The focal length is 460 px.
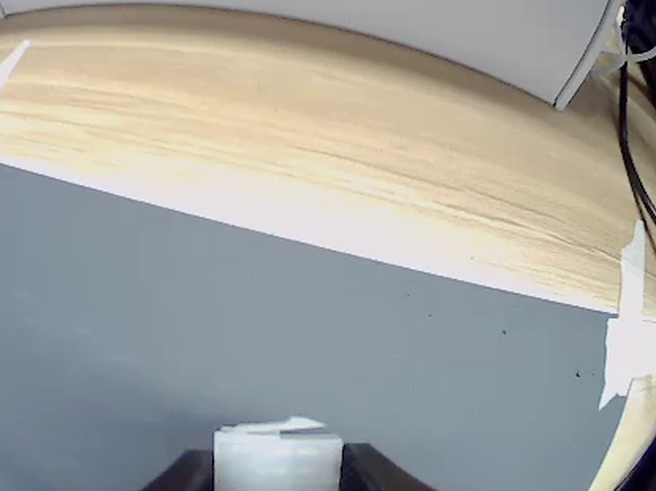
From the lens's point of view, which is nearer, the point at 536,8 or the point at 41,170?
the point at 536,8

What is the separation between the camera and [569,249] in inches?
5.92

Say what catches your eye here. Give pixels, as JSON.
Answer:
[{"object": "terminal", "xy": [274, 482]}]

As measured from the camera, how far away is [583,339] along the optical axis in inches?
5.46

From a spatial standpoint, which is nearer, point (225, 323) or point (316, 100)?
point (225, 323)

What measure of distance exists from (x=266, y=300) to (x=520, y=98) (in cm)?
14.0

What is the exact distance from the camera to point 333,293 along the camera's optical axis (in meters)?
0.14

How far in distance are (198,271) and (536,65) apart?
15.9 centimetres

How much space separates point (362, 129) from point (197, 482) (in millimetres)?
133

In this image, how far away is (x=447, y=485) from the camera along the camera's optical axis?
0.398ft

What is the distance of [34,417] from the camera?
0.386 ft

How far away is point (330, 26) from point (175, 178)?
9.5 centimetres

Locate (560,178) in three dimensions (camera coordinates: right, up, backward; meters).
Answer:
(0.103, 0.026, -0.160)

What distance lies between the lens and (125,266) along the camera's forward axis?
0.456 ft

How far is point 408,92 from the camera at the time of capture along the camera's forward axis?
6.56 inches

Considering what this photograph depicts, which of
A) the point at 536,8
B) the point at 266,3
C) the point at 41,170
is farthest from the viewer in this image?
the point at 266,3

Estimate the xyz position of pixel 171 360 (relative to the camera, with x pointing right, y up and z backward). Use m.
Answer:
(-0.048, -0.037, -0.131)

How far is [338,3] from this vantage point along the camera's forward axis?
0.522 feet
